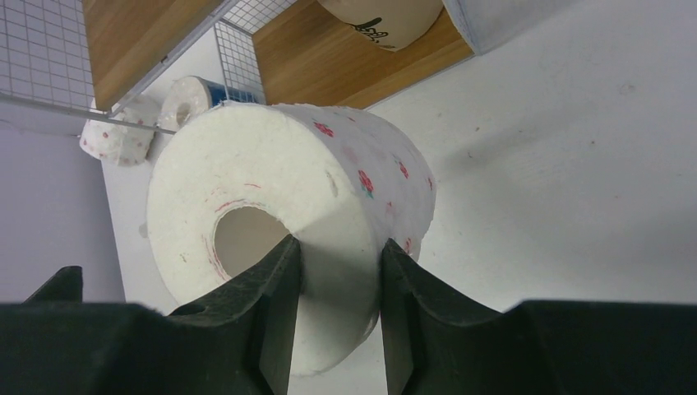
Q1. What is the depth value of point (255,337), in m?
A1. 0.070 m

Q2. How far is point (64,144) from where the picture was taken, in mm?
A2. 821 mm

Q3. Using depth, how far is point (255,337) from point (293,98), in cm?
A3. 47.0 cm

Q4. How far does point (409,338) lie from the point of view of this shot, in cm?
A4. 7.6 cm

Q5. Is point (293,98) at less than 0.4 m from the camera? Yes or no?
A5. no

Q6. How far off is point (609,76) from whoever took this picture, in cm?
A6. 32.3 cm

